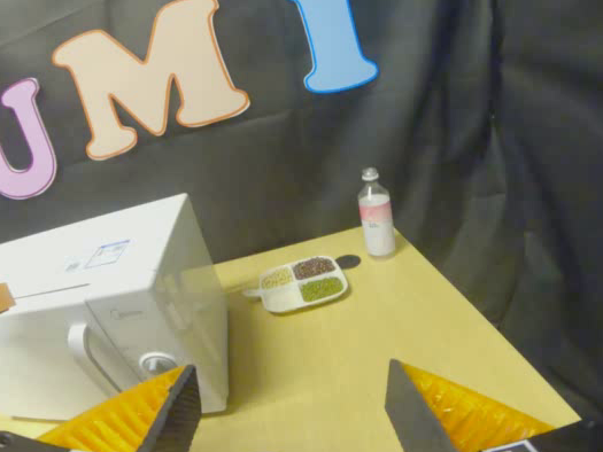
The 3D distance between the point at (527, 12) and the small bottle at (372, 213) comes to 65 centimeters.
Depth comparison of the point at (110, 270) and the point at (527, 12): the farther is the point at (527, 12).
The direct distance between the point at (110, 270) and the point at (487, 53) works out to 92 centimeters.
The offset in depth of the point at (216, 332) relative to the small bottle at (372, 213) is -17 centimeters.
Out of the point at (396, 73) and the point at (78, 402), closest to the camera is the point at (78, 402).
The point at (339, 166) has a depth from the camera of 80 centimeters.
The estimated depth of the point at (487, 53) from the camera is 72 centimeters.
